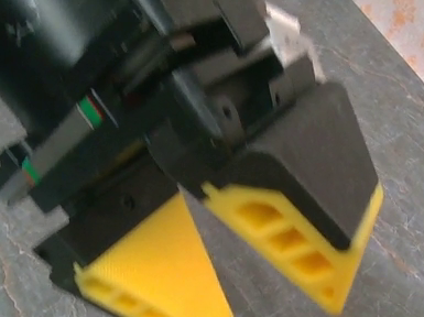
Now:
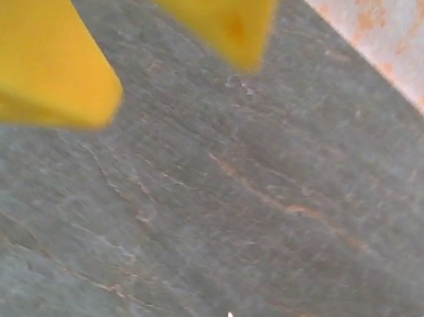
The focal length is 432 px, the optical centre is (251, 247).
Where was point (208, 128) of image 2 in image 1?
hidden
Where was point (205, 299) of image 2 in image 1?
[256, 285]
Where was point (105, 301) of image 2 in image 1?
hidden
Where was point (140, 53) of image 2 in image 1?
hidden
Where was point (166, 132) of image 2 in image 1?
hidden
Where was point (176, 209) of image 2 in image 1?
hidden
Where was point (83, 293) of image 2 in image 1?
hidden
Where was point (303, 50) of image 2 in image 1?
[385, 91]
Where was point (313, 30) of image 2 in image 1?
[398, 75]
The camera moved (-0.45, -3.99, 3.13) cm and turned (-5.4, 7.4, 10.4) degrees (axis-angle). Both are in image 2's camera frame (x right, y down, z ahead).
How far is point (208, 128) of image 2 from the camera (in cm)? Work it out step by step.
Match in image 1: hidden, so can't triangulate
Depth ≈ 43.8 cm
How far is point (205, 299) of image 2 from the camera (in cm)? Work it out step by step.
Match in image 1: (256, 285)
Lens distortion: small
Corrected for the turn = (256, 285) rotated by (5.4, -7.4, -10.4) degrees = (203, 248)
Shift in y = 248 - 299 = -51 px
Pixels from centre = 248 - 247 = 1 px
Depth = (focal length × move down - pixels from centre × move ahead) / shift = (432 × (-3.99) - 1 × 3.13) / (-51) = (-1723.68 - 3.13) / (-51) = -1726.81 / (-51) = 33.9 cm
